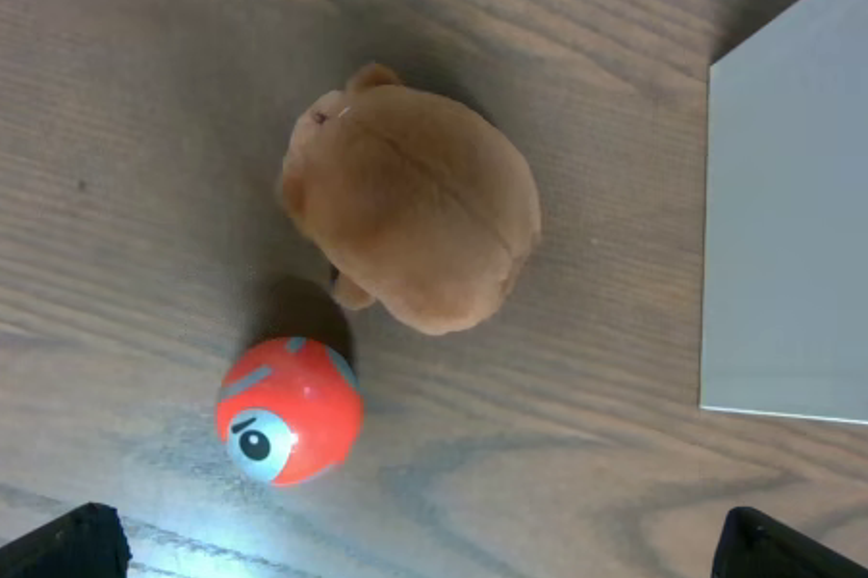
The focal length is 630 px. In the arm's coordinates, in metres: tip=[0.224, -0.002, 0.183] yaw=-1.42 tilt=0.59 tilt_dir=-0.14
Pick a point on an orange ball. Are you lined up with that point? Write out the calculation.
Orange ball: at (287, 417)
Spot straight below the gripper: (334, 447)
Error right in the picture ≈ -0.018 m
Error up in the picture ≈ 0.012 m
Picture right, in the arm's axes = (cos(yaw), sin(yaw)) = (cos(-1.42), sin(-1.42)) = (0.150, -0.989)
Picture up, in the arm's axes = (-sin(yaw), cos(yaw)) = (0.989, 0.150)
Move = error right · picture right + error up · picture up = -0.018 · (0.150, -0.989) + 0.012 · (0.989, 0.150) = (0.009, 0.020) m
Target = tip + move = (0.224, -0.002) + (0.009, 0.020) = (0.233, 0.018) m
Distance to move = √(0.009² + 0.020²) = 0.022 m
Lined up (within 0.02 m)? 0.022 ≥ 0.02, so no
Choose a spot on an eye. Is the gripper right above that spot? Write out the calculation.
Eye: at (258, 442)
Spot straight below the gripper: (334, 447)
Error right in the picture ≈ -0.028 m
Error up in the picture ≈ 0.002 m
Picture right, in the arm's axes = (cos(yaw), sin(yaw)) = (cos(-1.42), sin(-1.42)) = (0.150, -0.989)
Picture up, in the arm's axes = (-sin(yaw), cos(yaw)) = (0.989, 0.150)
Move = error right · picture right + error up · picture up = -0.028 · (0.150, -0.989) + 0.002 · (0.989, 0.150) = (-0.002, 0.028) m
Target = tip + move = (0.224, -0.002) + (-0.002, 0.028) = (0.222, 0.026) m
Distance to move = √((-0.002)² + 0.028²) = 0.028 m
Lined up (within 0.02 m)? 0.028 ≥ 0.02, so no
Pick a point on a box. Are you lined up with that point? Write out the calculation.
Box: at (840, 347)
Spot straight below the gripper: (334, 447)
Error right in the picture ≈ 0.187 m
Error up in the picture ≈ 0.038 m
Picture right, in the arm's axes = (cos(yaw), sin(yaw)) = (cos(-1.42), sin(-1.42)) = (0.150, -0.989)
Picture up, in the arm's axes = (-sin(yaw), cos(yaw)) = (0.989, 0.150)
Move = error right · picture right + error up · picture up = 0.187 · (0.150, -0.989) + 0.038 · (0.989, 0.150) = (0.066, -0.179) m
Target = tip + move = (0.224, -0.002) + (0.066, -0.179) = (0.290, -0.181) m
Distance to move = √(0.066² + (-0.179)²) = 0.191 m
Lined up (within 0.02 m)? 0.191 ≥ 0.02, so no
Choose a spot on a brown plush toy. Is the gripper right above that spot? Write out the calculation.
Brown plush toy: at (408, 182)
Spot straight below the gripper: (334, 447)
Error right in the picture ≈ 0.022 m
Error up in the picture ≈ 0.096 m
Picture right, in the arm's axes = (cos(yaw), sin(yaw)) = (cos(-1.42), sin(-1.42)) = (0.150, -0.989)
Picture up, in the arm's axes = (-sin(yaw), cos(yaw)) = (0.989, 0.150)
Move = error right · picture right + error up · picture up = 0.022 · (0.150, -0.989) + 0.096 · (0.989, 0.150) = (0.098, -0.007) m
Target = tip + move = (0.224, -0.002) + (0.098, -0.007) = (0.322, -0.009) m
Distance to move = √(0.098² + (-0.007)²) = 0.098 m
Lined up (within 0.02 m)? 0.098 ≥ 0.02, so no
